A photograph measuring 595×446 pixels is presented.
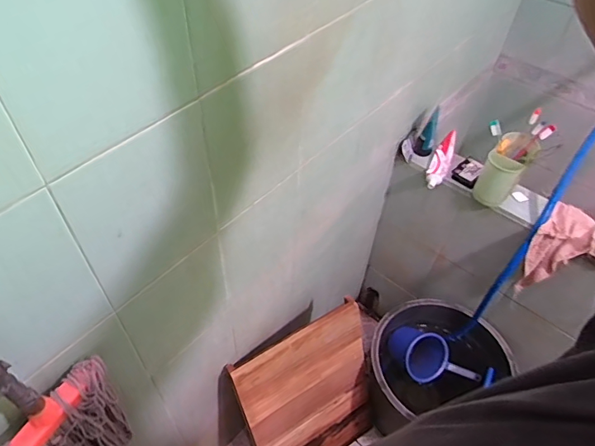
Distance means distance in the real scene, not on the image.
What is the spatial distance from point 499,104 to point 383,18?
92.6 centimetres

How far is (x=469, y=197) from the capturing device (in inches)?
46.39

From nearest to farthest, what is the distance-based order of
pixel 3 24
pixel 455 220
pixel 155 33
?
pixel 3 24 → pixel 155 33 → pixel 455 220

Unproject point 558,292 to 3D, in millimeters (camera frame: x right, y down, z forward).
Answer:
(667, 178, 1205)

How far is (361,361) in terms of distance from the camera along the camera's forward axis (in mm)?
1327

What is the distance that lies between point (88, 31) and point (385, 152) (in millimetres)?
889

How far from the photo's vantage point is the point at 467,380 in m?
1.476

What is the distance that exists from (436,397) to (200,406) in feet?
2.804

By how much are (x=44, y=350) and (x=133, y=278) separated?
0.142 meters

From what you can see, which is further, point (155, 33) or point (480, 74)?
point (480, 74)

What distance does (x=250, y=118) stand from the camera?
0.642 meters

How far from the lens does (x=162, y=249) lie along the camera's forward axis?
0.632 meters

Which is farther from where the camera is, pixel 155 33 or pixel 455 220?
pixel 455 220

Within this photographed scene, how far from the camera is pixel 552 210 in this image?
3.897ft

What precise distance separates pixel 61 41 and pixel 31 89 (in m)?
0.049

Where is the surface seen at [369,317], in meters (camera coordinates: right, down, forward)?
(0.287, 0.385, 1.846)

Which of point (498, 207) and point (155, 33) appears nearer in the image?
point (155, 33)

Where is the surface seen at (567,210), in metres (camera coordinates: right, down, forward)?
(0.657, -0.032, 1.148)

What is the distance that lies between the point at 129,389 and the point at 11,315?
0.349m

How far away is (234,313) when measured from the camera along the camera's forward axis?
3.170 ft

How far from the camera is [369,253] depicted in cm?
155.9

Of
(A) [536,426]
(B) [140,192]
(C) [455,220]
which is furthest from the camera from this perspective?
(C) [455,220]

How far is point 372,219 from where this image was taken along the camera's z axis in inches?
53.73
